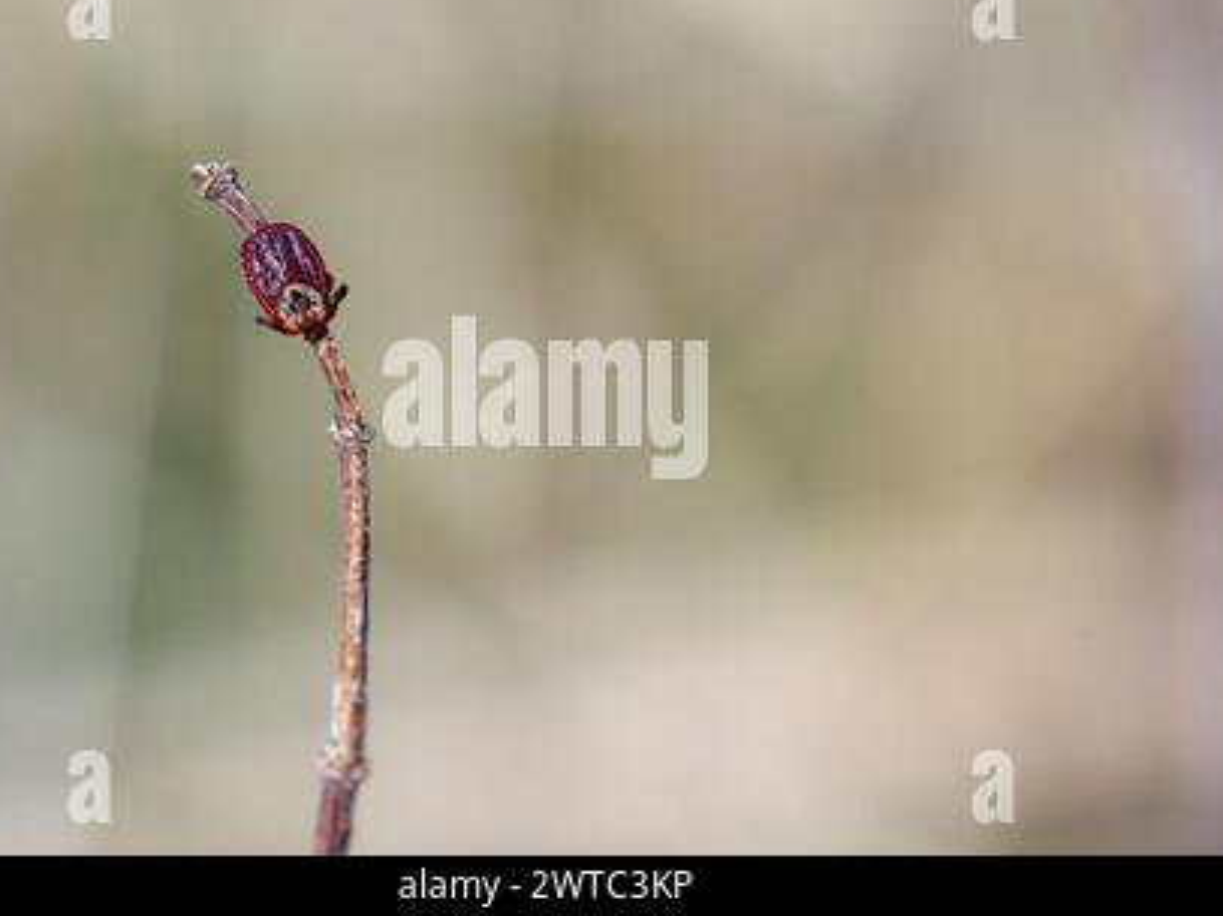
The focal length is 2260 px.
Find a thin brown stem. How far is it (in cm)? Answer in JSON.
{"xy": [350, 613], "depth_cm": 9.1}
